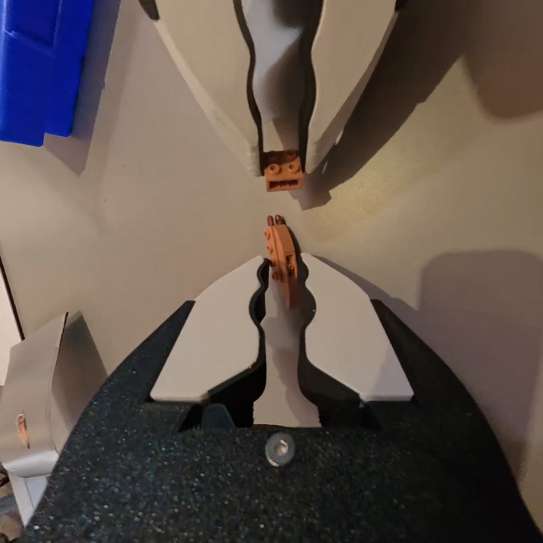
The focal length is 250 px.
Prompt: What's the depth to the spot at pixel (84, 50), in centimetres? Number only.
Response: 20.0

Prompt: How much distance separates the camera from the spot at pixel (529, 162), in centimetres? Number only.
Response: 9.7

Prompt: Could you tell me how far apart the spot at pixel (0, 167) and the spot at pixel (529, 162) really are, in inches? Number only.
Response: 17.6

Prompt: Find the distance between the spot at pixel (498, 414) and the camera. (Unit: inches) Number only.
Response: 4.4

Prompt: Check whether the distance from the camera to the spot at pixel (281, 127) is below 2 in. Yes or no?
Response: no

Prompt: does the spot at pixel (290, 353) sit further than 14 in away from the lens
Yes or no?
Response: no

